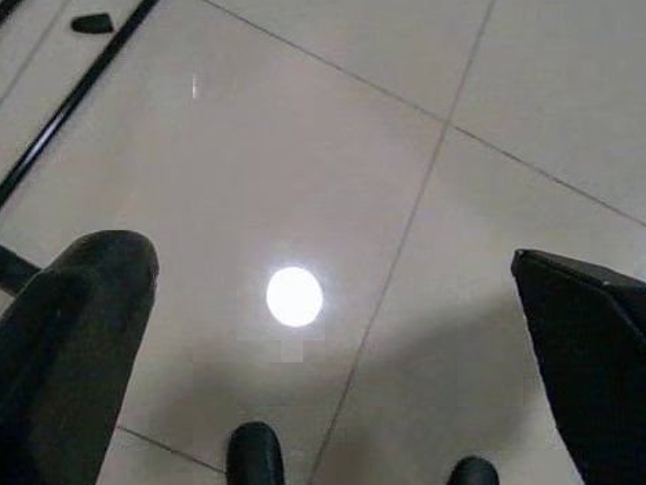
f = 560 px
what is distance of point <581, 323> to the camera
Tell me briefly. 8.5 centimetres.
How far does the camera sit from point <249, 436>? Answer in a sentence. The depth is 70.6 centimetres.
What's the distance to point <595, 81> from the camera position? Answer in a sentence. That's 93.4 centimetres.
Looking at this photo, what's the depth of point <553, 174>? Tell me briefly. About 89.2 centimetres.
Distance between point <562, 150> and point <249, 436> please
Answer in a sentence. I get 64.1 centimetres.
